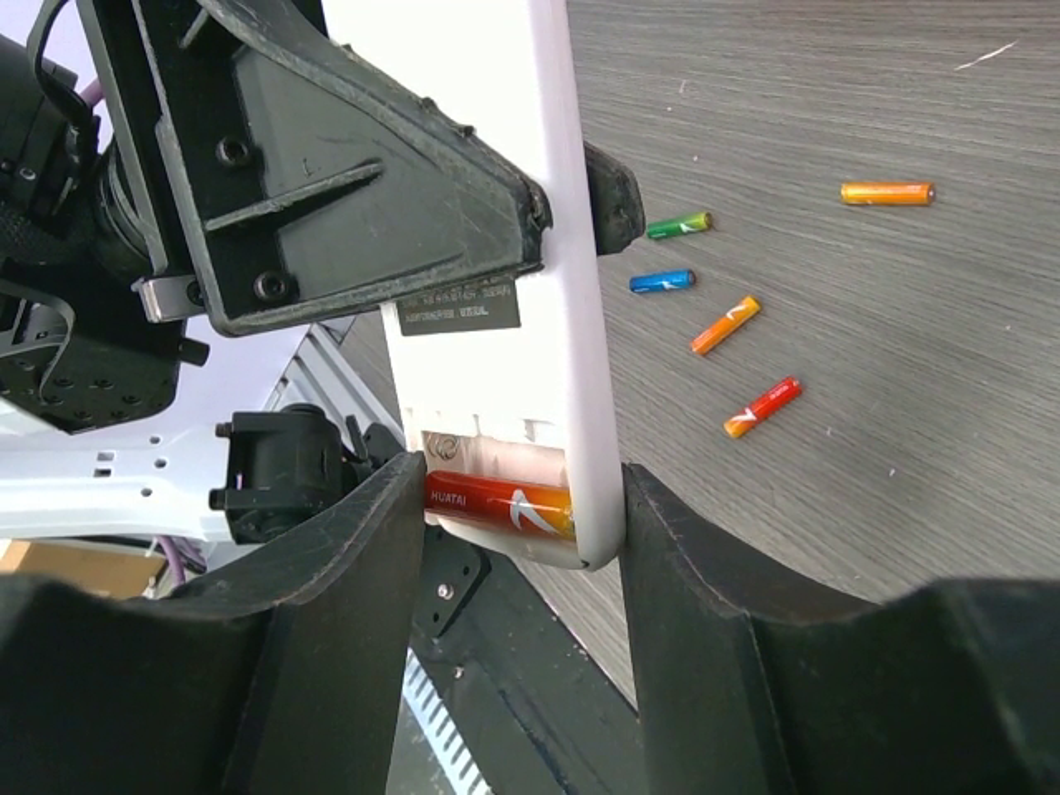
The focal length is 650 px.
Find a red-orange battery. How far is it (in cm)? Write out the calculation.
Pixel: (767, 404)
Opposite edges: (728, 433), (798, 381)
Apparent size = √((798 − 728)² + (433 − 381)²) = 87 px
Real size ≈ 4.4 cm
Depth = focal length × real size / apparent size = 650 × 4.4 / 87 = 32.9 cm
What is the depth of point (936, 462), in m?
0.28
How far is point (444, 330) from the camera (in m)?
0.14
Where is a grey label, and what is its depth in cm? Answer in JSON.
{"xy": [484, 305], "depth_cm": 12.8}
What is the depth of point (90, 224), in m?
0.20
